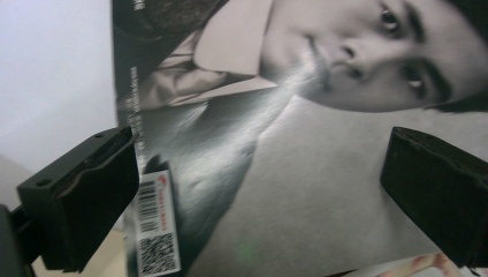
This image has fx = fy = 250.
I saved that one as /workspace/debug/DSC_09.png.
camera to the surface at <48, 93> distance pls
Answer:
approximately 0.166 m
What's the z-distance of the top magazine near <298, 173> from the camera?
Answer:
approximately 0.091 m
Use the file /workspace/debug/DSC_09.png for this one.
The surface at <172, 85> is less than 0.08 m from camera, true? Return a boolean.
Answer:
false
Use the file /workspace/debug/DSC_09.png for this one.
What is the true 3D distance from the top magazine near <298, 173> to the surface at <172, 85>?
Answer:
approximately 0.063 m
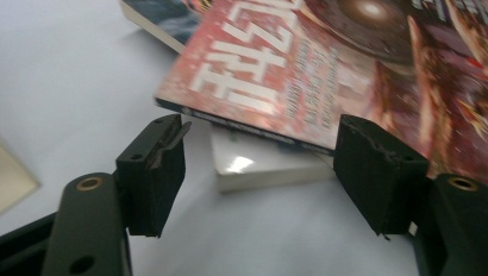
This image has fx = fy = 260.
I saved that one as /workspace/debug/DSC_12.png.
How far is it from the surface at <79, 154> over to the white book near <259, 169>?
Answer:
approximately 0.094 m
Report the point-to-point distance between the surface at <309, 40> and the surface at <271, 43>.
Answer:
approximately 0.024 m
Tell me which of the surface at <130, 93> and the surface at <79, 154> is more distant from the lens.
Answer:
the surface at <130, 93>
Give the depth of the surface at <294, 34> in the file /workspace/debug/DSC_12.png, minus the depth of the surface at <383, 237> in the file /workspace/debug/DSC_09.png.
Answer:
0.068 m
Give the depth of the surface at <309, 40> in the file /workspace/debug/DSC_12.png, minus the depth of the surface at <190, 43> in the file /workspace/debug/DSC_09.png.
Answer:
0.029 m
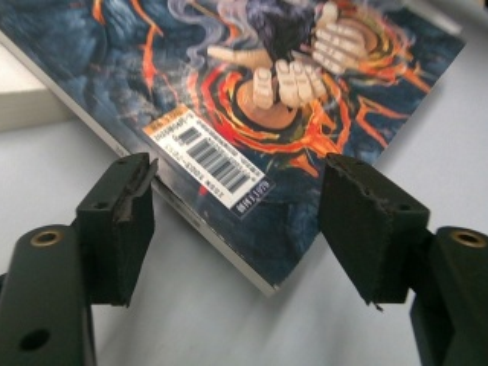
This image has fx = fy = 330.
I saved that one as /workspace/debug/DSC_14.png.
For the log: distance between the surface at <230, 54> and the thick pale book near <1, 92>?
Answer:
approximately 0.086 m
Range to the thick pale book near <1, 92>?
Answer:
approximately 0.108 m
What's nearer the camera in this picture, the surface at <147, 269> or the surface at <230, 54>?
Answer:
the surface at <147, 269>
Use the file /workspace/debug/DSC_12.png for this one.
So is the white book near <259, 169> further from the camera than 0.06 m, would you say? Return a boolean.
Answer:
true
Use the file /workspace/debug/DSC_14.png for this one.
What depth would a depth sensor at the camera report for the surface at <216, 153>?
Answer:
approximately 0.116 m
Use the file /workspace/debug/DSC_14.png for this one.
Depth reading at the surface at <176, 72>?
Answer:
approximately 0.123 m
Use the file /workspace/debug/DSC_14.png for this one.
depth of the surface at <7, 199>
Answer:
approximately 0.107 m
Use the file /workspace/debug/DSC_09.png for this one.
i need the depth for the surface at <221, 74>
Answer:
approximately 0.106 m
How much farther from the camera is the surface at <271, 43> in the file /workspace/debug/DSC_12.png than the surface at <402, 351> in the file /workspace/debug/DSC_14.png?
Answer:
0.031 m
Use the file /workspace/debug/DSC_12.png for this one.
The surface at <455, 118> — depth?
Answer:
approximately 0.133 m
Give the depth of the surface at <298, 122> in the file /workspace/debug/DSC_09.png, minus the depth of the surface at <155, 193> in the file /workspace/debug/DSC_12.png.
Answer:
0.024 m
